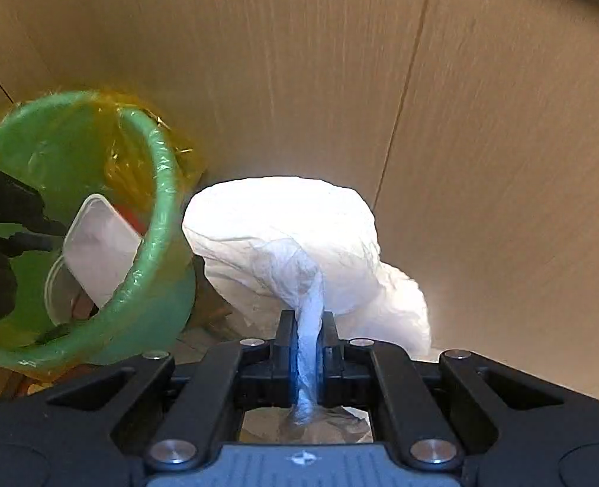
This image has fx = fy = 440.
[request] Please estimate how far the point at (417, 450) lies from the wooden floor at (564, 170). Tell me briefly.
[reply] Around 26.9 cm, point to point.
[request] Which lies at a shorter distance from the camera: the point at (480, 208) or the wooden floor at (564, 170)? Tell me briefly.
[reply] It looks like the wooden floor at (564, 170) is nearer.
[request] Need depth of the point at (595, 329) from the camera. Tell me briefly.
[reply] Estimated at 38.5 cm.
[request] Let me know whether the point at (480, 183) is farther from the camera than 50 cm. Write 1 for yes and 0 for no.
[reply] 0
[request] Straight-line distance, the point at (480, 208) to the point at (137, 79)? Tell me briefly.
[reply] I'd say 35.5 cm.
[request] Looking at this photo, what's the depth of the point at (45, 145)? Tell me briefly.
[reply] It's about 48.9 cm away.
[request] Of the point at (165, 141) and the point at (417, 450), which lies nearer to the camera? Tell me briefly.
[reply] The point at (417, 450), by the look of it.
